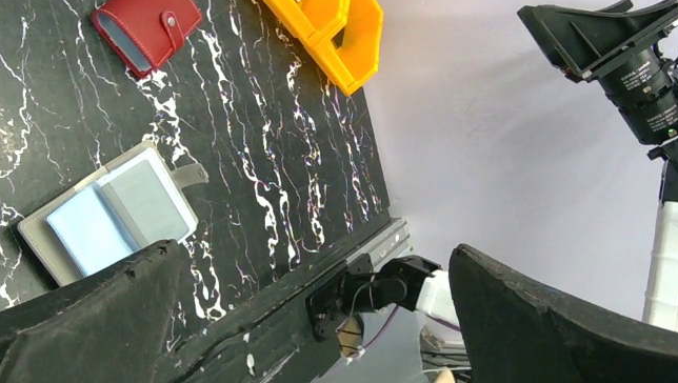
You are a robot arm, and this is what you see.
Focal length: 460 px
Which is at less depth: the point at (489,19) or the point at (3,350)?

point at (3,350)

Taking depth into account, what's the distance between the point at (489,19) and the point at (461,5), in cm? Number only.

5

The point at (487,80) — depth, in cm? Number only.

82

